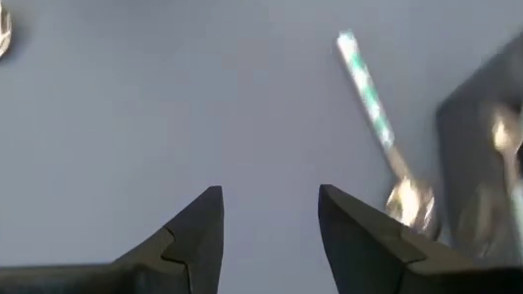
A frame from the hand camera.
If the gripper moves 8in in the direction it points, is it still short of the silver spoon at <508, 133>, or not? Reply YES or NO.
NO
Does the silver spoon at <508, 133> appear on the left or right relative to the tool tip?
Right
